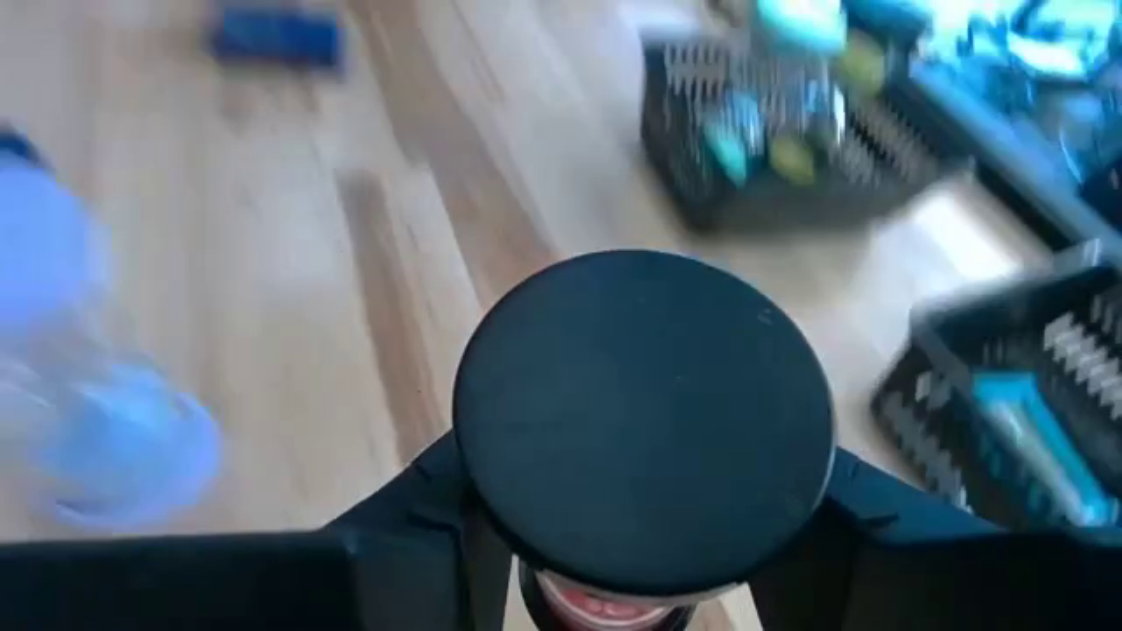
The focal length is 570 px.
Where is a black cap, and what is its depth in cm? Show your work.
Position in the image: (644, 419)
Opposite edges: (454, 423), (831, 423)
Apparent size = 831 − 454 = 377 px
Real size ≈ 4.6 cm
Depth = focal length × real size ÷ apparent size = 570 × 4.6 ÷ 377 = 7.0 cm
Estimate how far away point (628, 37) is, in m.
0.401
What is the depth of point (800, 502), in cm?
6.4
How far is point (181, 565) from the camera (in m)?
0.034
